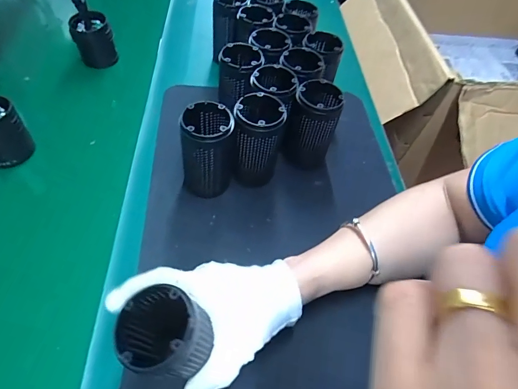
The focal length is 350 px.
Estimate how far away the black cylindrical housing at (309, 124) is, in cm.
42.2
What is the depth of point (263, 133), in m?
0.375
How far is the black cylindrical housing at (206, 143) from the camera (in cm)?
38.5
